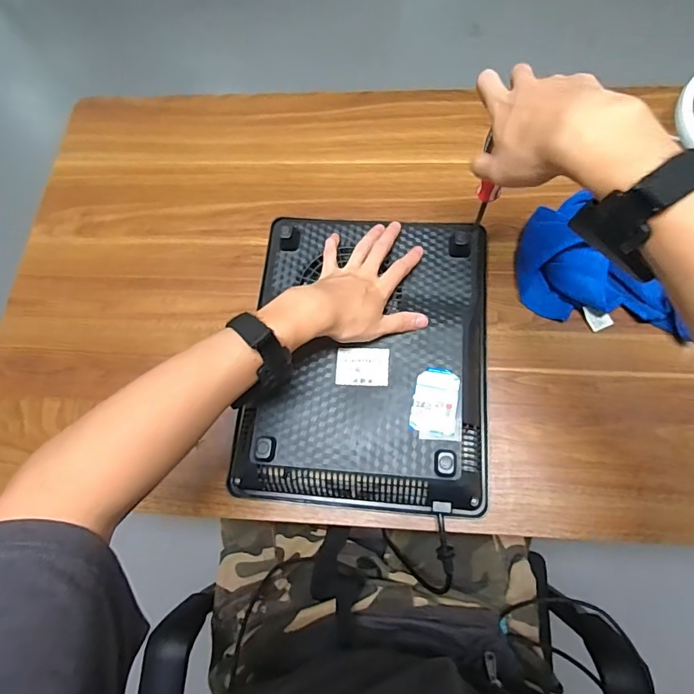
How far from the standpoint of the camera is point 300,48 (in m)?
2.117

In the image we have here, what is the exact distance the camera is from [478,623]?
56.8cm

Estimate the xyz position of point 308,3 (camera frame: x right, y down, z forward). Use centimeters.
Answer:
(-17.4, -156.1, 200.0)

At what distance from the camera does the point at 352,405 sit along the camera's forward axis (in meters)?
0.472

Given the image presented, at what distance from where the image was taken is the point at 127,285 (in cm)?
60.2

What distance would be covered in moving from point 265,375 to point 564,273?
0.357 m

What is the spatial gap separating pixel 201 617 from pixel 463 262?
22.56 inches

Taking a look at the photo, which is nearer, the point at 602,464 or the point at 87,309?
the point at 602,464

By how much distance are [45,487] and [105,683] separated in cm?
11.9

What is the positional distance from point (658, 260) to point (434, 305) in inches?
10.27

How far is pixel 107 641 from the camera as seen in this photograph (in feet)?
0.921

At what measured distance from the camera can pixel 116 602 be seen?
0.977 ft

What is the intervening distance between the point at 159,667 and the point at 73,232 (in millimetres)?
556

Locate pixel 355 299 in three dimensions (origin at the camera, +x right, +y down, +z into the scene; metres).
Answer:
(0.009, -0.048, 0.451)

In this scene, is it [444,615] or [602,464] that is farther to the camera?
[444,615]

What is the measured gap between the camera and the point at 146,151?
65.3 cm

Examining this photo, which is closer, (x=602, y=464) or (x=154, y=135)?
(x=602, y=464)

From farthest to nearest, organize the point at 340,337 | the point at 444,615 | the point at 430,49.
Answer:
the point at 430,49
the point at 444,615
the point at 340,337

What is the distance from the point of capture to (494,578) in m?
0.606

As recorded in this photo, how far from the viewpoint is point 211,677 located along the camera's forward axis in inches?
24.71

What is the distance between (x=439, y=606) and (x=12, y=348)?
62.7cm

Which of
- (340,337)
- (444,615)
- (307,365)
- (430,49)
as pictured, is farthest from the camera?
(430,49)

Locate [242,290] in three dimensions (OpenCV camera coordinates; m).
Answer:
(-0.131, -0.073, 0.577)
